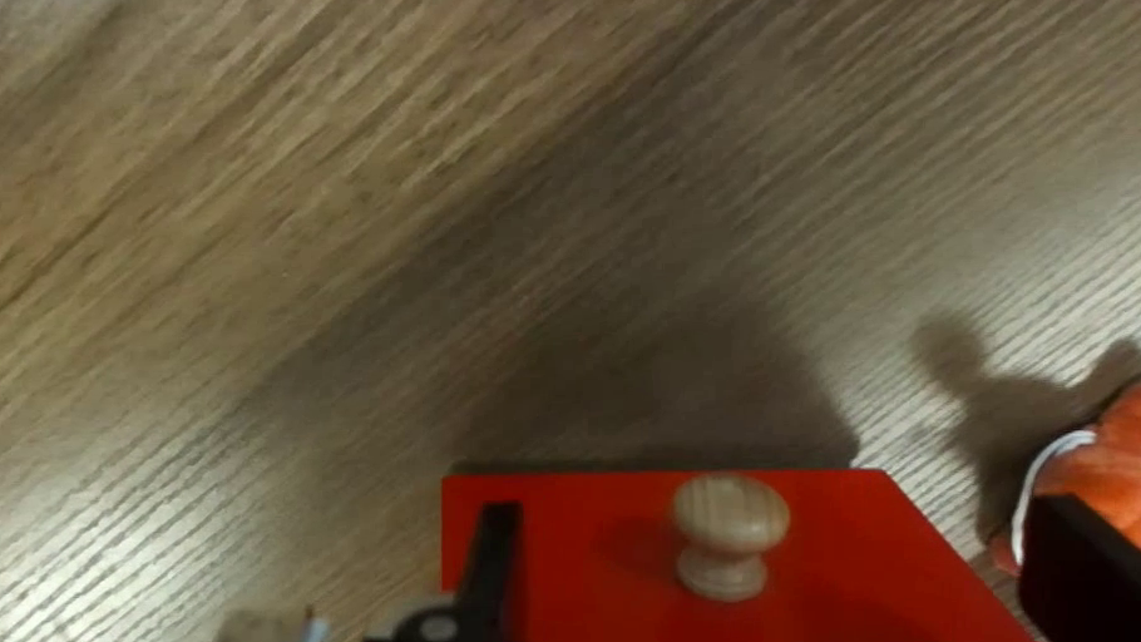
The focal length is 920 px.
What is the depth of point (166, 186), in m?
0.182
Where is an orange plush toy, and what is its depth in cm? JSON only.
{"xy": [1093, 465], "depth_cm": 21.1}
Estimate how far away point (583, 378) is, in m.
0.217
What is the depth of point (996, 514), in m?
0.257
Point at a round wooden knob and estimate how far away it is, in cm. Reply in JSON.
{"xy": [731, 513], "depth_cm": 18.0}
